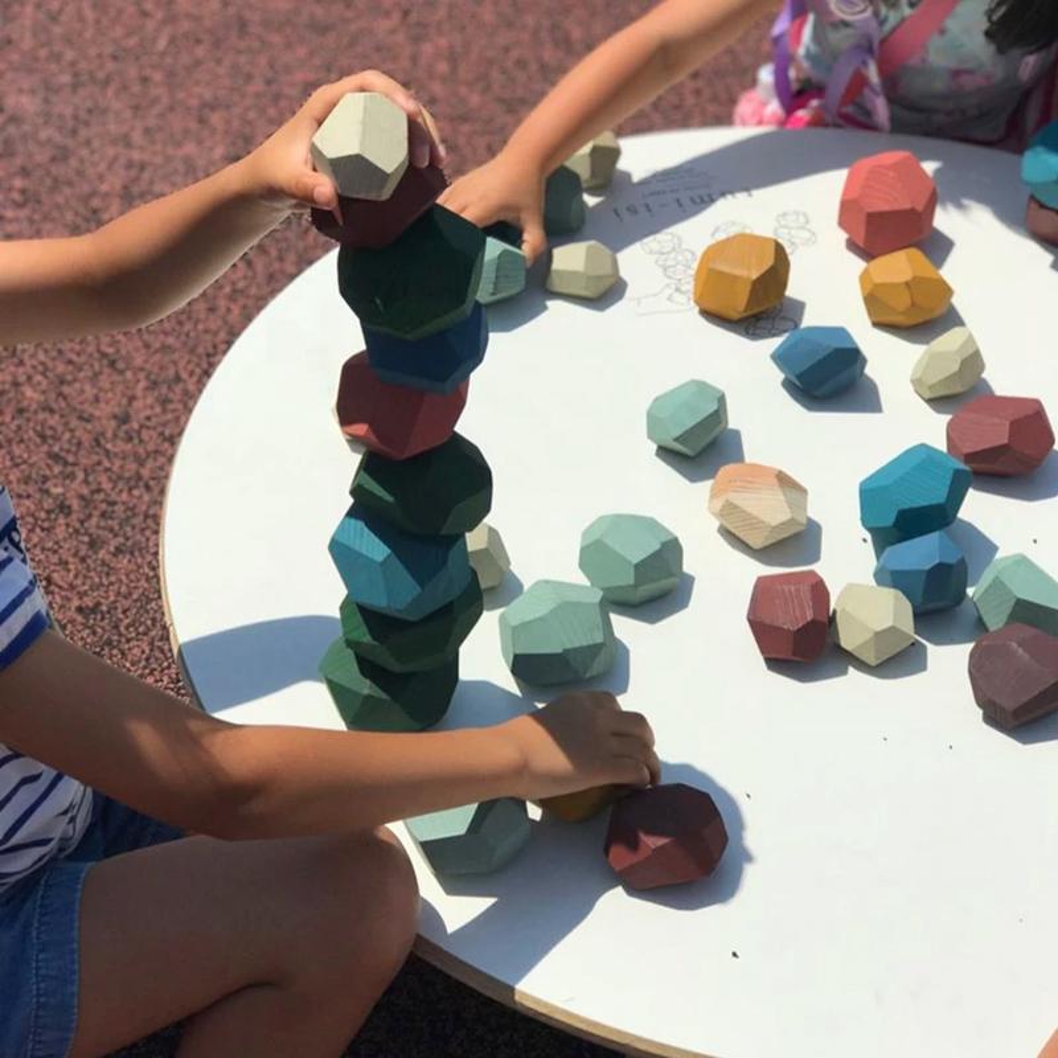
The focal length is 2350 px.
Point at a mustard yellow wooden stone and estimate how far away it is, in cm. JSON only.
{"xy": [741, 277], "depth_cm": 145.2}
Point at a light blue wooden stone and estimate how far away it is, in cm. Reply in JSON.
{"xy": [398, 566], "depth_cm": 118.9}
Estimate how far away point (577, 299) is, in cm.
150.7
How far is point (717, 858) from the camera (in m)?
1.190
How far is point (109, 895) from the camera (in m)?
1.198
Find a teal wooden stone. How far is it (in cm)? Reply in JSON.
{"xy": [415, 277], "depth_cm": 107.8}
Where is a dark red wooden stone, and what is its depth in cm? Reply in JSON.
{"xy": [664, 836], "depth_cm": 117.6}
